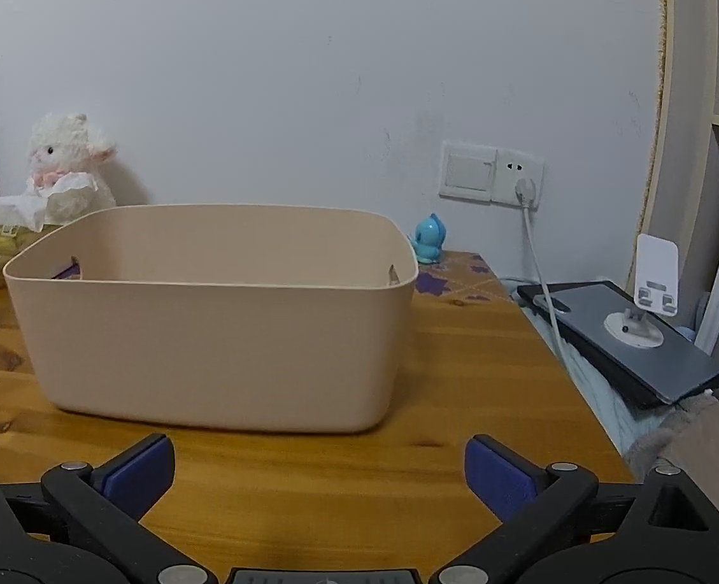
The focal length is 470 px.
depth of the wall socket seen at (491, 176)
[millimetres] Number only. 720
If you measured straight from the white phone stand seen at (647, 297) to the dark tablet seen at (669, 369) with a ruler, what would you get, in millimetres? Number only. 101
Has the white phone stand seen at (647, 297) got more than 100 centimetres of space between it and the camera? No.
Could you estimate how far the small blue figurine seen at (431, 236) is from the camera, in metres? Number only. 0.671
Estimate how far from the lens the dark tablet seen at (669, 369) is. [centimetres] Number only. 53.4
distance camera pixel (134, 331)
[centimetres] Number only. 26.3
